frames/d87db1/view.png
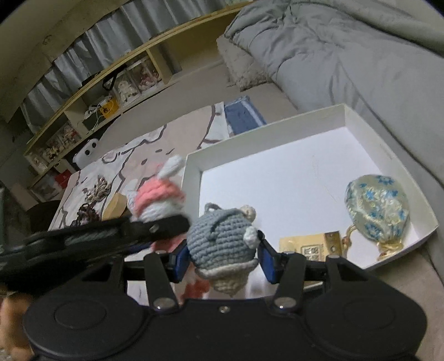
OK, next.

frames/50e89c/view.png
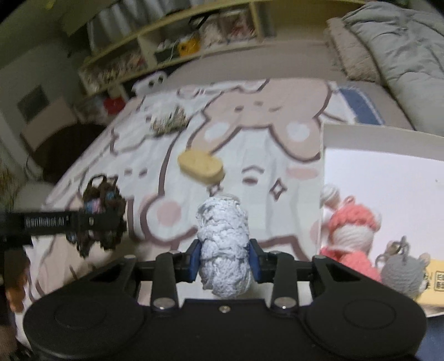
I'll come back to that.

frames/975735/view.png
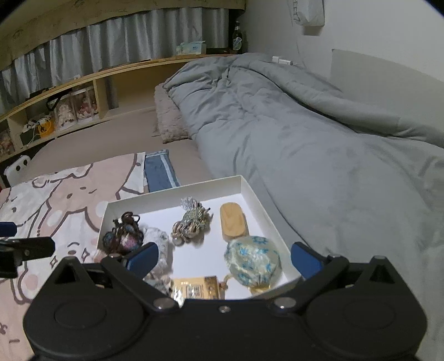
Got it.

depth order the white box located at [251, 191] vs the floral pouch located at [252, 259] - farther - the white box
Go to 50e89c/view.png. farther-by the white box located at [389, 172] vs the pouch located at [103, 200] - 4.7 cm
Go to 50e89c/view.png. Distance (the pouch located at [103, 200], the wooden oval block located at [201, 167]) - 17.1 cm
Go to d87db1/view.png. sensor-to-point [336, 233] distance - 20.8 cm
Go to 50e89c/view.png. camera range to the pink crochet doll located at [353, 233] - 17.3 cm
